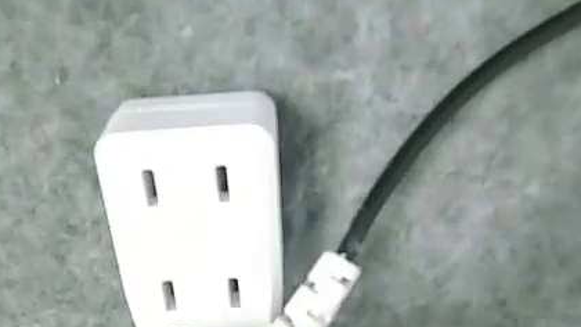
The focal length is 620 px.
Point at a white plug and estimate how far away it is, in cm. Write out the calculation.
Location: (188, 165)
Opposite edges: (112, 239), (279, 228)
Size in the image = √((279 − 112)² + (239 − 228)²) = 167 px
Actual size ≈ 2.8 cm
Distance from the camera = focal length × actual size / size in the image = 620 × 2.8 / 167 = 10.4 cm
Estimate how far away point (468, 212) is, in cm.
12.1
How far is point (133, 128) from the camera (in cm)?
9.6
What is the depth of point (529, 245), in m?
0.124
